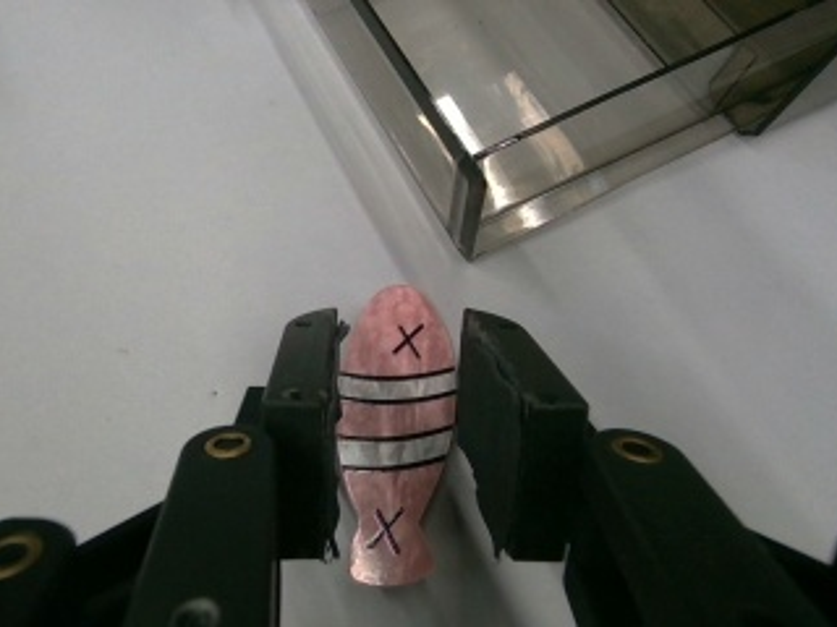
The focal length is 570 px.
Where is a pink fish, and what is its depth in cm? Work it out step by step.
Position in the image: (393, 432)
Edges: (396, 286), (396, 583)
Size in the image = 583 − 286 = 297 px
True size ≈ 4.8 cm
Distance from the camera = focal length × true size ÷ size in the image = 570 × 4.8 ÷ 297 = 9.2 cm
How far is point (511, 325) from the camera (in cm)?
8.5
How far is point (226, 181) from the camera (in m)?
0.133
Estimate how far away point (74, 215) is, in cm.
13.3
